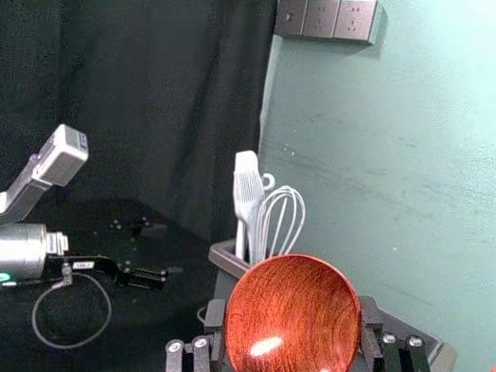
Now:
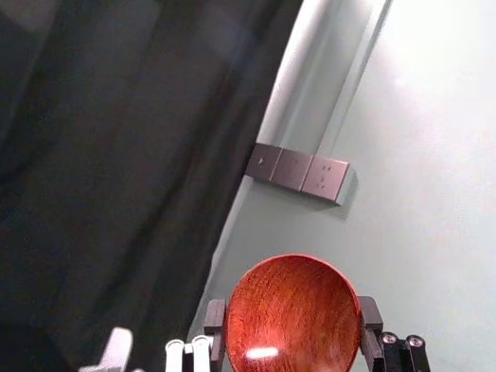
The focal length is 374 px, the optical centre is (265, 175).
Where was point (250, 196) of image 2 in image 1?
[283, 54]
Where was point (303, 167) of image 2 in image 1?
[331, 13]
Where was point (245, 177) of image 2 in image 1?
[275, 37]
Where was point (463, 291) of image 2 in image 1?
[494, 97]
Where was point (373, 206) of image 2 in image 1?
[405, 38]
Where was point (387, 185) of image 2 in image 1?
[417, 14]
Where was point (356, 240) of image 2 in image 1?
[391, 74]
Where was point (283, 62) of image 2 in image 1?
out of view
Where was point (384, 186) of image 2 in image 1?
[414, 15]
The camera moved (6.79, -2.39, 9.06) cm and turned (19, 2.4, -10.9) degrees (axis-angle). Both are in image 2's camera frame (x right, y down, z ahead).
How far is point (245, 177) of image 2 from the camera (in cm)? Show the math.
Match in image 1: (275, 37)
Lens distortion: small
With the camera's turn undone = (275, 37) rotated by (-19, -2.4, 10.9) degrees = (272, 169)
Shift in x = 272 − 245 = 27 px
Pixels from centre = 272 − 265 = 7 px
Depth = (focal length × move right − pixels from centre × move ahead) ÷ shift = (374 × 6.79 − 7 × 9.06) ÷ 27 = (2539.46 − 63.42) ÷ 27 = 2476.04 ÷ 27 = 91.7 cm
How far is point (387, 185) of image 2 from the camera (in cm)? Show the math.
Match in image 1: (417, 14)
Lens distortion: small
With the camera's turn undone = (417, 14) rotated by (-19, -2.4, 10.9) degrees = (404, 174)
Shift in x = 404 − 387 = 17 px
Pixels from centre = 404 − 265 = 139 px
Depth = (focal length × move right − pixels from centre × move ahead) ÷ shift = (374 × 6.79 − 139 × 9.06) ÷ 17 = (2539.46 − 1259.34) ÷ 17 = 1280.12 ÷ 17 = 75.3 cm
